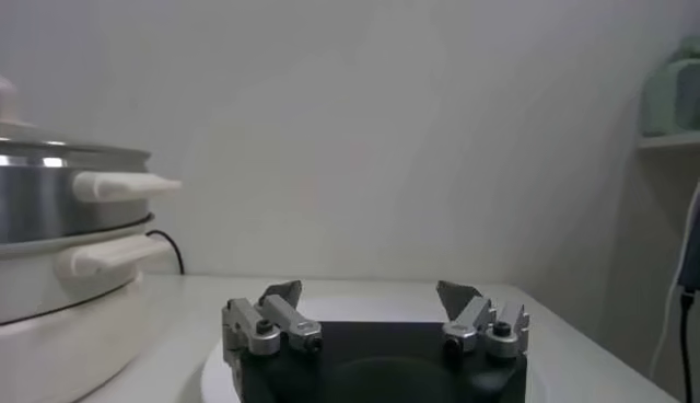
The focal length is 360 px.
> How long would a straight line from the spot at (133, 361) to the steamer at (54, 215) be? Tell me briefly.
Straight line: 183 mm.
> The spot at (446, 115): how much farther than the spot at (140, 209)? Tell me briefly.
That's about 304 mm.
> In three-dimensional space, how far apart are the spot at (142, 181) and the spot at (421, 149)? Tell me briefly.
About 479 mm, straight-line.
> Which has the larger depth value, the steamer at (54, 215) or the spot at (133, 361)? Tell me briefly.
The spot at (133, 361), I'd say.
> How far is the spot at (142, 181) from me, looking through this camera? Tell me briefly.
Around 315 mm.
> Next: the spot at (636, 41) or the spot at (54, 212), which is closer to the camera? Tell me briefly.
Closer: the spot at (54, 212)
